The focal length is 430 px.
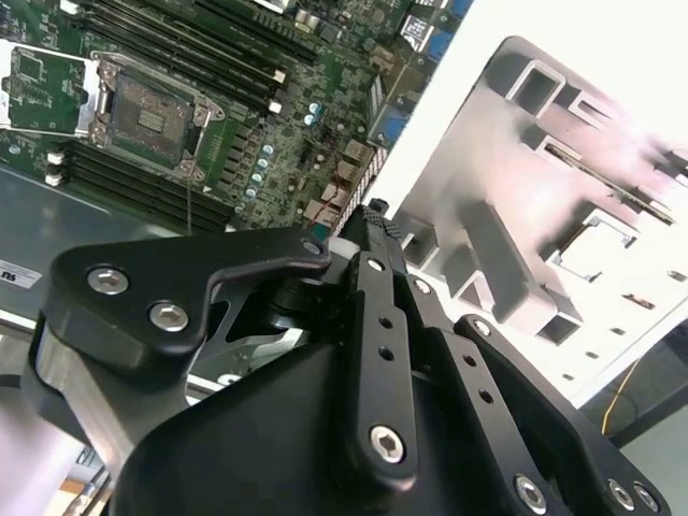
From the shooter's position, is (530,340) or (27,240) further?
(530,340)

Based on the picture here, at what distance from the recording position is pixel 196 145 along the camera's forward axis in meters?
0.341

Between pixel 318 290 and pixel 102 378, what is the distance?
2.19 inches

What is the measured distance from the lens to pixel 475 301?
39.3 cm

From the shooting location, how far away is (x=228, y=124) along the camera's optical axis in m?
0.333

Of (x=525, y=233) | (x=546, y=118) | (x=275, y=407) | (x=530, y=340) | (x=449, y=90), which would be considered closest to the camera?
(x=275, y=407)

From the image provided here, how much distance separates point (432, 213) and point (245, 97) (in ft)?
0.607

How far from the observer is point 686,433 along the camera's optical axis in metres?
1.595

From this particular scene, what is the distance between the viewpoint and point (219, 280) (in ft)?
0.292

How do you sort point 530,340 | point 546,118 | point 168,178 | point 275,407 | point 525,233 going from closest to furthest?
point 275,407 → point 546,118 → point 168,178 → point 525,233 → point 530,340

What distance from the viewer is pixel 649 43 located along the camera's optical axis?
30.9 centimetres

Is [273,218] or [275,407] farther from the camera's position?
[273,218]

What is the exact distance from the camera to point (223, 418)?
64 mm

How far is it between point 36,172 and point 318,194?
0.805ft

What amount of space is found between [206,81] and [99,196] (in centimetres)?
14.5

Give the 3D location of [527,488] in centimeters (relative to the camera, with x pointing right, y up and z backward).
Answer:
(3.0, -3.7, -6.7)

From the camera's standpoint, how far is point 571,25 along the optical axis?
0.991 feet

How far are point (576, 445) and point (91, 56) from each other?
1.220 feet

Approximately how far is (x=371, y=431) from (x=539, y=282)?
39.6 cm

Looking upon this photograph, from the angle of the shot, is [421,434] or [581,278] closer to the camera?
[421,434]

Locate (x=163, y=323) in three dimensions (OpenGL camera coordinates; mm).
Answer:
(-30, -12, -72)

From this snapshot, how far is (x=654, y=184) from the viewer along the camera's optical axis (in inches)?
14.11

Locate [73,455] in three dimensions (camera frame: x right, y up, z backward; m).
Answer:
(-0.261, -0.195, -0.409)
